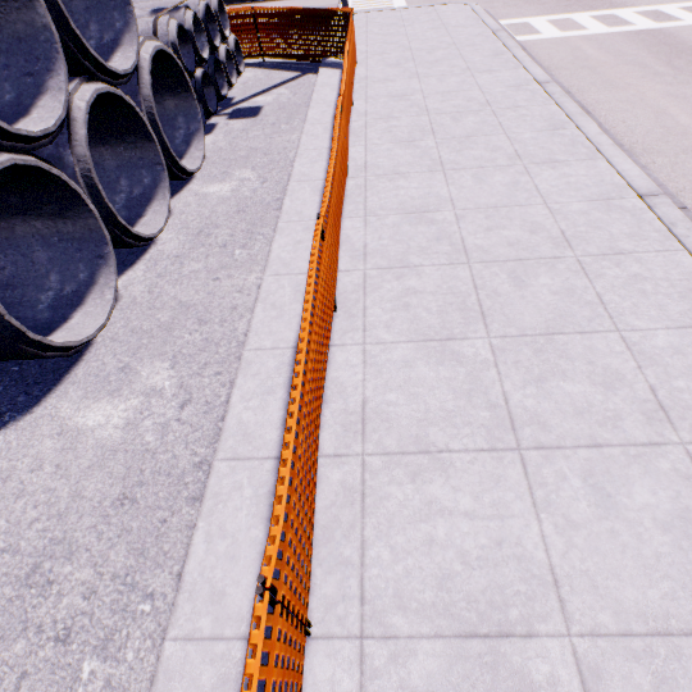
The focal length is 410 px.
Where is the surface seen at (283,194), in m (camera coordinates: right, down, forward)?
(-1.01, -2.49, 6.94)

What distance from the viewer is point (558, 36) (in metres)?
12.4

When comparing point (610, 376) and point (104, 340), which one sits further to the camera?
point (104, 340)

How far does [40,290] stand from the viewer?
540 centimetres

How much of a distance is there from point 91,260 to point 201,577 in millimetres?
4243

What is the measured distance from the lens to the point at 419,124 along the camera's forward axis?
8.02 meters

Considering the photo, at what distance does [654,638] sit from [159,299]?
222 inches

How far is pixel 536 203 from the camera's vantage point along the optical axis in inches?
223

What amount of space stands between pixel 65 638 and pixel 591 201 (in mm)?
7127

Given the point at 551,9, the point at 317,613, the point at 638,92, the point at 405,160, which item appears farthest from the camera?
the point at 551,9

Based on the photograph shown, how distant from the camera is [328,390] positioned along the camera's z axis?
3816 millimetres

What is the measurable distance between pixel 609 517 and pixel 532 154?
19.6 feet

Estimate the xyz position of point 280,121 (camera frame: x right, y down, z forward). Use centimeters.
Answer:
(-143, -493, 935)

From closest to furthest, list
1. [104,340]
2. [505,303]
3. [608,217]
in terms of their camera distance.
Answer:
[505,303] → [104,340] → [608,217]

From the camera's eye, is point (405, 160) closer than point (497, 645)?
No

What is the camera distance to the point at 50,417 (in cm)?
418

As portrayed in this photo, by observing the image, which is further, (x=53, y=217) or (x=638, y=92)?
(x=638, y=92)

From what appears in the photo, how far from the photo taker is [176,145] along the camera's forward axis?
27.1 feet

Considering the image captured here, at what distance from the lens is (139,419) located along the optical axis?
4.03m

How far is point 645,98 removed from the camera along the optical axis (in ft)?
28.0

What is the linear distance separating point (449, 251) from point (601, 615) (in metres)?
3.94

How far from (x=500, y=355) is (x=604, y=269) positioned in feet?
6.12

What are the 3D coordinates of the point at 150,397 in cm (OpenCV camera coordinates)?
(-195, 53, 420)
